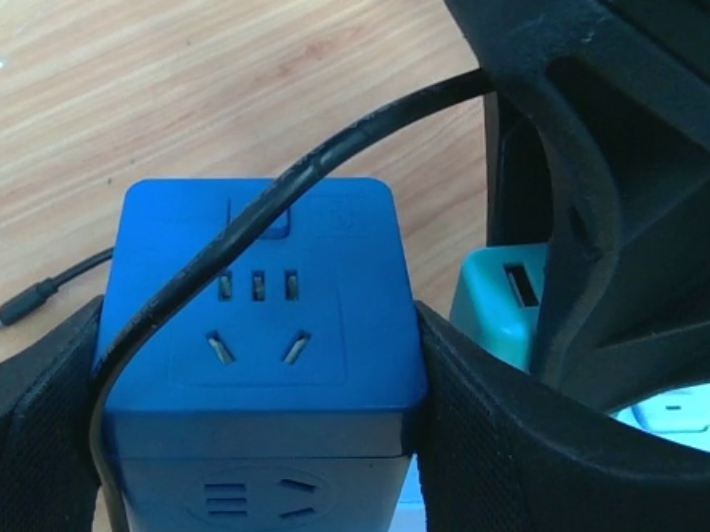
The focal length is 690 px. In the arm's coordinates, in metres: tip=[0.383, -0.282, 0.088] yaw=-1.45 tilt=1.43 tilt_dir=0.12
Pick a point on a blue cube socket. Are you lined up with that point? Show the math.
Blue cube socket: pixel (269, 393)
Where the gripper would land, going straight down: (266, 311)
Offset right in the picture ≈ 0.000 m
Offset up in the picture ≈ -0.026 m
Picture right, in the arm's axes = (cos(yaw), sin(yaw)) = (cos(-1.45), sin(-1.45)) = (0.121, -0.993)
Picture up, in the arm's axes = (-sin(yaw), cos(yaw)) = (0.993, 0.121)
Move = offset right * picture right + offset up * picture up = 0.000 * (0.121, -0.993) + (-0.026) * (0.993, 0.121) = (-0.026, -0.003) m
Target = tip + move = (0.383, -0.282) + (-0.026, -0.003) = (0.357, -0.285) m
Distance to move = sqrt((-0.026)^2 + (-0.003)^2) = 0.026 m
Lined up (within 0.02 m)? 0.026 >= 0.02, so no
